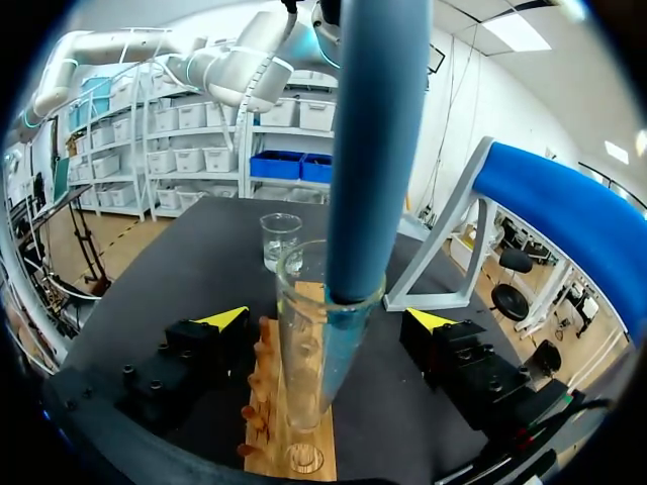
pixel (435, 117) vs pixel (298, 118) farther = Pixel (435, 117).
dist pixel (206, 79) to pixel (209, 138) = 2.07 m.
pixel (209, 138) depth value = 1.82 m.
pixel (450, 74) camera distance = 1.63 m.
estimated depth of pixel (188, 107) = 1.33 m.
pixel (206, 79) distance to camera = 0.22 m.
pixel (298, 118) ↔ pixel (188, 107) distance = 1.04 m.
